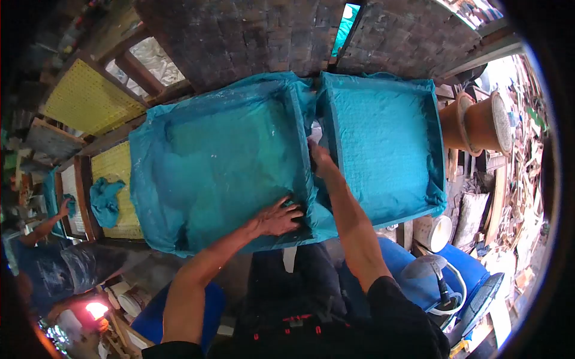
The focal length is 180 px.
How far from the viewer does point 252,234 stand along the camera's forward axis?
49.0 centimetres

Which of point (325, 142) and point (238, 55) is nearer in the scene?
point (238, 55)

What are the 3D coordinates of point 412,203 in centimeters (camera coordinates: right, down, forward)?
(55.5, 9.7, 58.9)

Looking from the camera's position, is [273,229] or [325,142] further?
[325,142]

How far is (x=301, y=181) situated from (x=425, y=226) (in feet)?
4.393

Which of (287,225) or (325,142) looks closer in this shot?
(287,225)

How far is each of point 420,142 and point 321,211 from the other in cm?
53.0

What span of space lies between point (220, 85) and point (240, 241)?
50.4 cm

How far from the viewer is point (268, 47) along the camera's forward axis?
16.53 inches

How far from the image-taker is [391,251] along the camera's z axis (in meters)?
0.960

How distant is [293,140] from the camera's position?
1.906 feet

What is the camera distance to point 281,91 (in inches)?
22.18

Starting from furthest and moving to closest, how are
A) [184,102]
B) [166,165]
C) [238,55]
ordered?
[166,165] > [184,102] > [238,55]

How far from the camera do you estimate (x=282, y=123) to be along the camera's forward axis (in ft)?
1.891

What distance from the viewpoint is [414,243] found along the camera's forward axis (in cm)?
124.1

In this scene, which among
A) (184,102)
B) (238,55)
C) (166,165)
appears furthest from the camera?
(166,165)

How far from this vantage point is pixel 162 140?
546 mm

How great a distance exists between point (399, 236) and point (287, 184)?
1265mm

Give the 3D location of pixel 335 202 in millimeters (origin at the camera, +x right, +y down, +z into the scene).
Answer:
(152, 59, 444)

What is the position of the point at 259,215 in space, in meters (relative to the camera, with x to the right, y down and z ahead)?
(-0.049, 0.110, 0.549)

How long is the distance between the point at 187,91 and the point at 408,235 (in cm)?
176.3

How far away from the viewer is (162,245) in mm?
538

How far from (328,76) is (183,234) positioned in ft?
2.396
